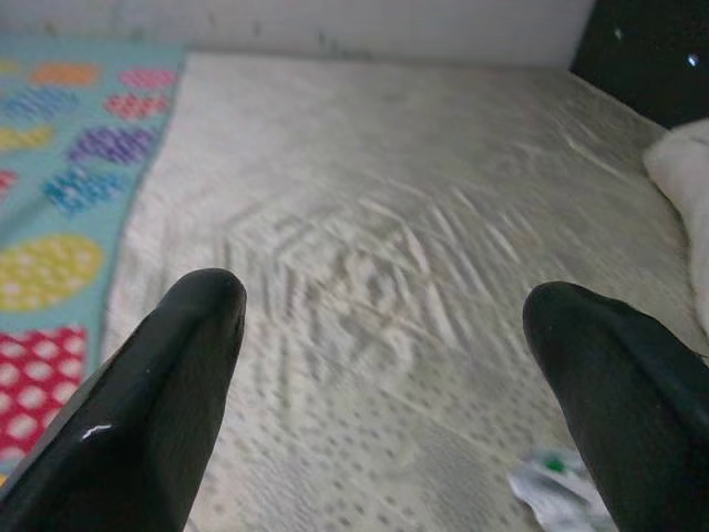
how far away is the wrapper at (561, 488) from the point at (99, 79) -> ~115.4cm
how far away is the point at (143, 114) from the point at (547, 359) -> ~99.4cm
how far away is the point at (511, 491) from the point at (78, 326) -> ~47.3cm
